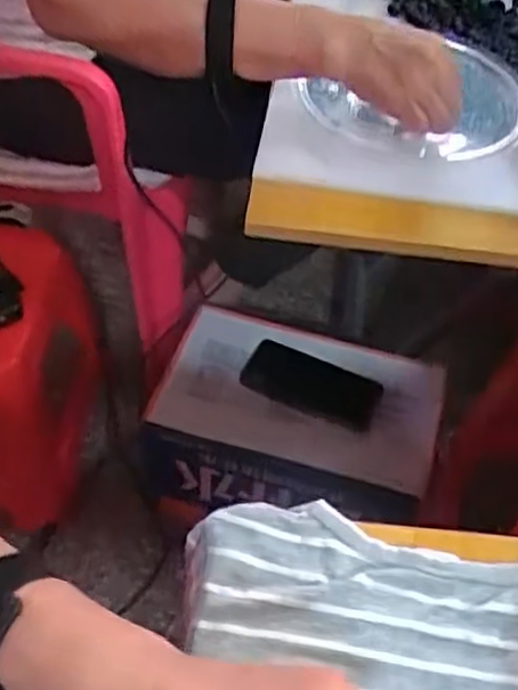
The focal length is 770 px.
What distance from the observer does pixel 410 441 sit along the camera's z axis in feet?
2.94

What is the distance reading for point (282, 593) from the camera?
39.4 cm

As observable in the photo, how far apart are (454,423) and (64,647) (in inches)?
29.33

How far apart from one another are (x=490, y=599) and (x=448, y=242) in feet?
1.11

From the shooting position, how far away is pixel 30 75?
0.81 m

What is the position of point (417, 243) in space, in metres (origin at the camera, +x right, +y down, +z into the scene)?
(0.133, -0.085, 0.643)

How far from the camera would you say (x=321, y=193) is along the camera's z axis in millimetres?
684

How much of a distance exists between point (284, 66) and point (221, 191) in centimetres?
30.0

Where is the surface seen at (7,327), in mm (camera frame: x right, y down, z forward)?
(-257, -17, 810)

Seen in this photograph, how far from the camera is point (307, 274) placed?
110.8 centimetres

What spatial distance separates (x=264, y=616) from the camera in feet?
1.26

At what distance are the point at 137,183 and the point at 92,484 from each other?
1.295ft

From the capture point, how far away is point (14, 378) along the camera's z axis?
80.2 cm

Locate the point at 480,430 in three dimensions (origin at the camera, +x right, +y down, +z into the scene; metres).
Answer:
(0.289, 0.111, 0.975)

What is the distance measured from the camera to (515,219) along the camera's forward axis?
0.66m

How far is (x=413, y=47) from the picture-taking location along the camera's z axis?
0.64 metres

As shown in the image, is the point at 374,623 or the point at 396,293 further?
the point at 396,293

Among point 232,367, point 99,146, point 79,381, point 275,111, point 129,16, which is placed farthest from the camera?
point 79,381

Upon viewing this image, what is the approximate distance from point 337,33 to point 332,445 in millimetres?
494

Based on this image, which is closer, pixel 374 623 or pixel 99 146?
pixel 374 623

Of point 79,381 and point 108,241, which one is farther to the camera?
point 108,241

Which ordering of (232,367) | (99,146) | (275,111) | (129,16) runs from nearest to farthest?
(129,16) → (275,111) → (99,146) → (232,367)

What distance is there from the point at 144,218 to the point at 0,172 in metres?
0.16
